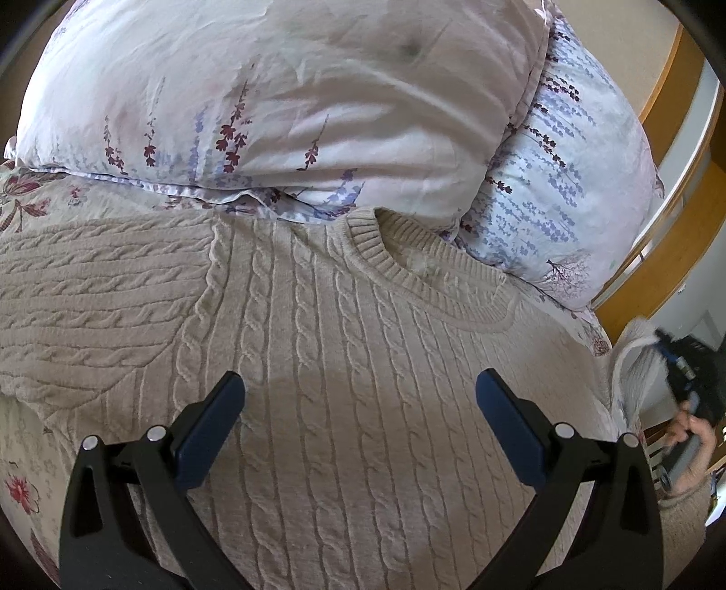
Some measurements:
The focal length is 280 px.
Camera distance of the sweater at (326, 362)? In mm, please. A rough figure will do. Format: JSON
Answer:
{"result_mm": 146}
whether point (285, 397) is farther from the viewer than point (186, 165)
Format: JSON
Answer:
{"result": false}
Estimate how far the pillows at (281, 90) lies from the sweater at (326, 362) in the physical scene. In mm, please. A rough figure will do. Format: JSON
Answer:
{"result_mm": 168}
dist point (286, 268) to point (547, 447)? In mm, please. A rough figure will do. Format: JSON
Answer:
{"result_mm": 167}
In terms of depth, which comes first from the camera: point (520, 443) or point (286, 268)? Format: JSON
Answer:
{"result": "point (520, 443)"}
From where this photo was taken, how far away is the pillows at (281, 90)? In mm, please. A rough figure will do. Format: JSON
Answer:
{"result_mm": 134}
